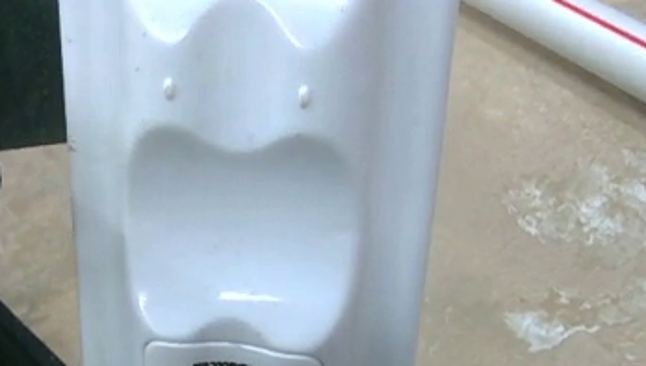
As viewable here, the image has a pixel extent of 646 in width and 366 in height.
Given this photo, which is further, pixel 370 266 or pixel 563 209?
pixel 563 209

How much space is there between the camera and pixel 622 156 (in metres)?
0.333

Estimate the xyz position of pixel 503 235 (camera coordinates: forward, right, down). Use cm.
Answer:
(33.8, 7.4, 2.2)

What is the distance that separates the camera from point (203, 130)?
9.5 cm

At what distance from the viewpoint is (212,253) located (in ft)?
0.326

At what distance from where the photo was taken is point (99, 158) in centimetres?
10.0

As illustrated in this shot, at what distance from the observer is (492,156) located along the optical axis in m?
0.354

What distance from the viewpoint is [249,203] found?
0.320ft

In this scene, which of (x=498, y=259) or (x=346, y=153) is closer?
(x=346, y=153)

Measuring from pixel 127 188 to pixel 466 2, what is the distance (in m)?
0.300

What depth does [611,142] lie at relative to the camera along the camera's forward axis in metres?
0.338

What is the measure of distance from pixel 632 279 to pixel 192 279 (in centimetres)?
25.2

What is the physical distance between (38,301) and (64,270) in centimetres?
2.2

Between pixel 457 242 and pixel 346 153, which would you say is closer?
pixel 346 153

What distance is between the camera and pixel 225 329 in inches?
3.97

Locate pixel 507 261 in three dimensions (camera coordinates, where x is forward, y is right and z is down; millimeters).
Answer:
(333, 74, 32)

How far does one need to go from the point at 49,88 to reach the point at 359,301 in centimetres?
9.0

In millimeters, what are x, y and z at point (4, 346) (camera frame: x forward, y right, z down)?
(407, -169, 86)

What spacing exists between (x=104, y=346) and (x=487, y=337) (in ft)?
0.786

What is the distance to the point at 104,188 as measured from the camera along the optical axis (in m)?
0.101

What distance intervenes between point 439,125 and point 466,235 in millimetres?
248
